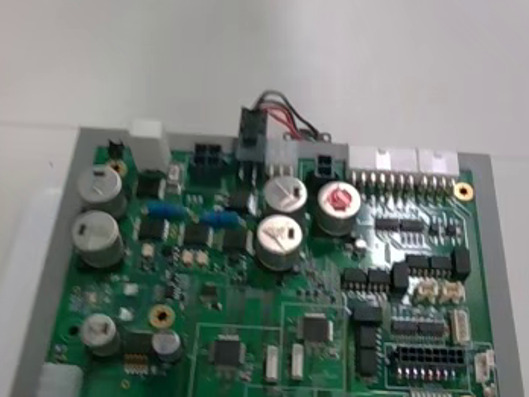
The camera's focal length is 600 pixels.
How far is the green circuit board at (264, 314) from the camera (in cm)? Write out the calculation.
Actual size ≈ 17.0 cm
Endpoints: (59, 303), (490, 328)
Apparent size = √((490 - 59)² + (328 - 303)²) = 432 px
Distance = focal length × actual size / apparent size = 600 × 17.0 / 432 = 23.6 cm
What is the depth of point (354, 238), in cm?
25.3
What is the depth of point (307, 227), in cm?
25.3
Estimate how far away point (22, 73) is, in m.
0.474
